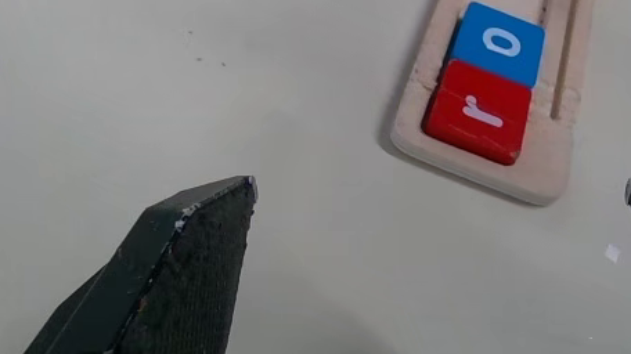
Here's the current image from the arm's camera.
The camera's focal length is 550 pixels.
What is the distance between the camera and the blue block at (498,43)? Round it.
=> Somewhere near 0.20 metres.
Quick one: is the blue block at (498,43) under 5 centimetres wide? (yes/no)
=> yes
